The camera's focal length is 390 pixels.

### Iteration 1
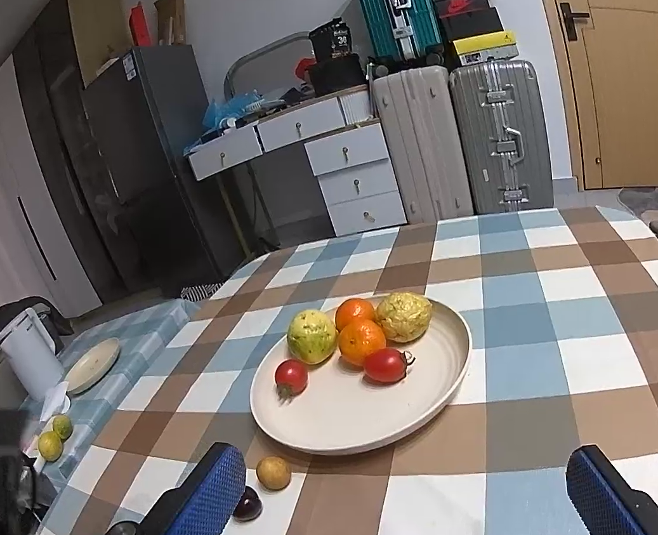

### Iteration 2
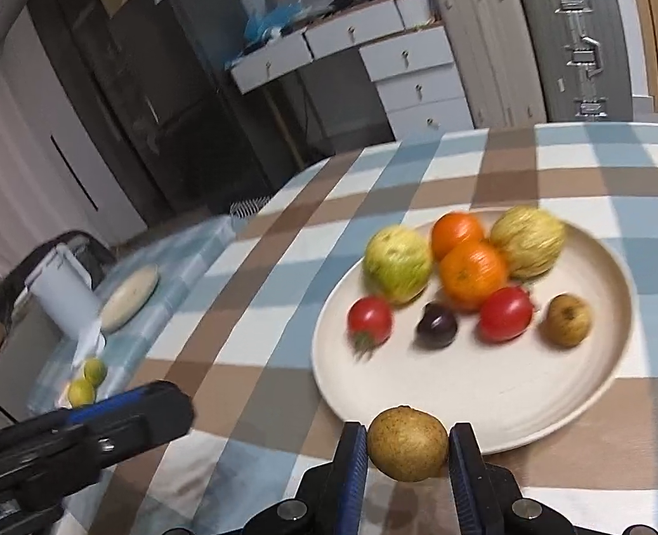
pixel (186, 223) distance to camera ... 246 cm.
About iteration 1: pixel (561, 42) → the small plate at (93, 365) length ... 251 cm.
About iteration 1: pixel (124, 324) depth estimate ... 108 cm.
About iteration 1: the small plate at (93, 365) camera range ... 87 cm.
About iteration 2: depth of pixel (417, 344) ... 25 cm.
